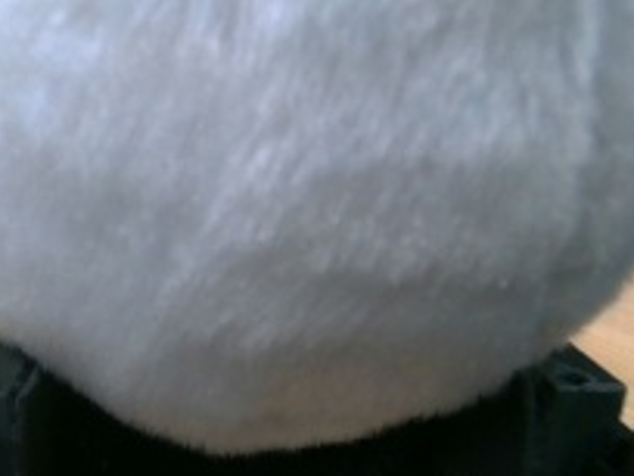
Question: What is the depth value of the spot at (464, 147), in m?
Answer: Approximately 0.052m.

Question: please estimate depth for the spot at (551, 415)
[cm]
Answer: Approximately 7.4cm.

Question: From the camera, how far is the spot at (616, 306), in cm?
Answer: Approximately 29.1cm.

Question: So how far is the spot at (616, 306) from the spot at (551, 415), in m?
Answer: Approximately 0.236m.

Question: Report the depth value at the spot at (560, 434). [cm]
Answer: Approximately 7.5cm.

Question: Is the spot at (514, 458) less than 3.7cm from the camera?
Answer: No.

